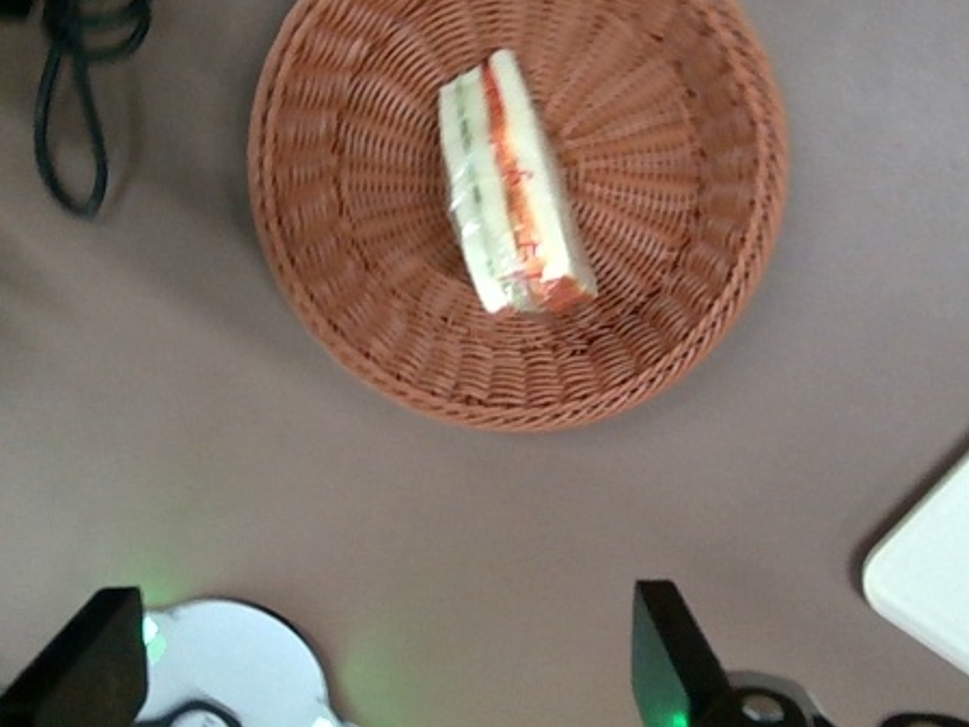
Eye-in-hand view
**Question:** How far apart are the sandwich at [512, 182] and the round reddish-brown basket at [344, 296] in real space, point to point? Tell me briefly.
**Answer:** Roughly 0.144 metres.

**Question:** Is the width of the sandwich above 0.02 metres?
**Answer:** Yes

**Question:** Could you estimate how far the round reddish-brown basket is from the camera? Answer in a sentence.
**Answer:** The depth is 0.506 metres.

